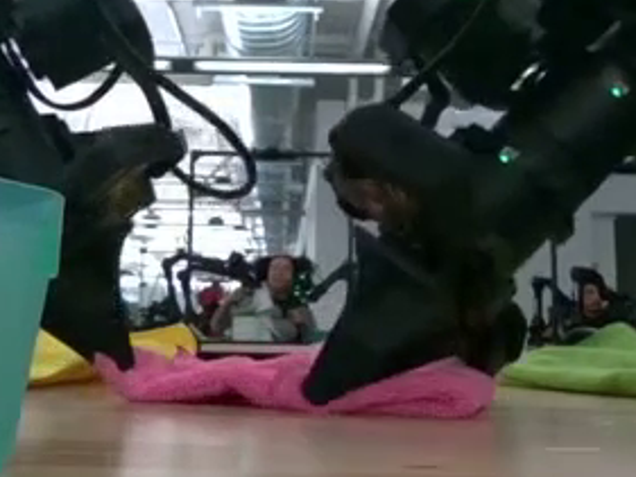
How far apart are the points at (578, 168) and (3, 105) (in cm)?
28.5
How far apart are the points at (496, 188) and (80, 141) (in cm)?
19.0
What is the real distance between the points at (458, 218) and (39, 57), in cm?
24.7
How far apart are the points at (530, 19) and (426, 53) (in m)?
0.05
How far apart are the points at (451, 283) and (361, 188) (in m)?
0.08
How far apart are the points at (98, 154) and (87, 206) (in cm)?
5.4
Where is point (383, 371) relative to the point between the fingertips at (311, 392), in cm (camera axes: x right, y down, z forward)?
3.3, -1.0, -0.3
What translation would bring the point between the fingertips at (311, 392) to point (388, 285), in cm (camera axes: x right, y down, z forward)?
3.5, -4.9, -0.4
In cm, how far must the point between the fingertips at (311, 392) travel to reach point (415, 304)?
6.5
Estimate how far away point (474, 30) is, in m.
0.34
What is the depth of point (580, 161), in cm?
33.1
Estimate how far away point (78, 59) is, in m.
0.40
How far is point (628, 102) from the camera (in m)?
0.33
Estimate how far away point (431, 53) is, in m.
0.36
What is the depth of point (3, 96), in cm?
38.6
